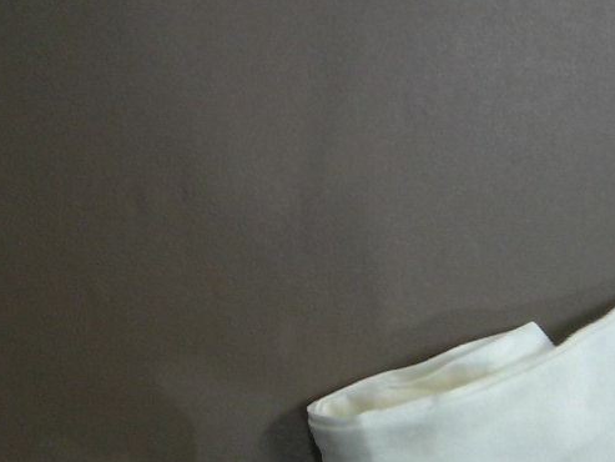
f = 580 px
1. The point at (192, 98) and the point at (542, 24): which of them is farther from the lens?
The point at (542, 24).
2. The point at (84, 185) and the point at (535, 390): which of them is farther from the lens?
The point at (535, 390).
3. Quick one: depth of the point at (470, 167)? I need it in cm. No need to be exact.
19 cm.
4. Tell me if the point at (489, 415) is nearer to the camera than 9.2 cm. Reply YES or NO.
NO.
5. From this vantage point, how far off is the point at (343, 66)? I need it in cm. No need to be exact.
18 cm.
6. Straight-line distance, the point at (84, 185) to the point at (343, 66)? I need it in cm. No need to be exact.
9 cm.
